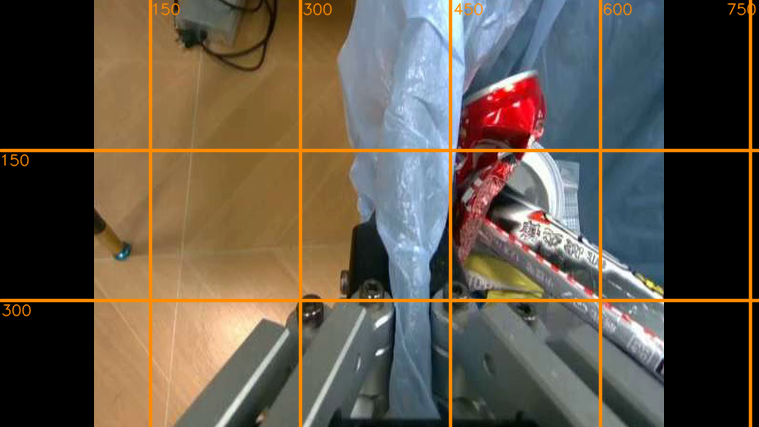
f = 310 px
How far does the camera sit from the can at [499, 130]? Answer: 140 mm
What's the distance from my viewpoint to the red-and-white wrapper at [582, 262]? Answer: 149 mm
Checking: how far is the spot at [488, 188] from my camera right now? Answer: 153 mm
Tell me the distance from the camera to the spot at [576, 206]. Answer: 218 mm
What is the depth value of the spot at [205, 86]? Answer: 806 mm
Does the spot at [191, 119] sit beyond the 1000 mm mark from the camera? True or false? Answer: false
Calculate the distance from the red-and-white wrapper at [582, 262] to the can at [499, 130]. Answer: 63 mm
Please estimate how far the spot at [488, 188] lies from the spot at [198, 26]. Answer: 926 mm
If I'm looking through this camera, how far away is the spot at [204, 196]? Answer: 731 mm
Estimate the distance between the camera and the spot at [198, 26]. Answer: 813 mm
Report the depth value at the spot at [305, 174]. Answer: 788 mm
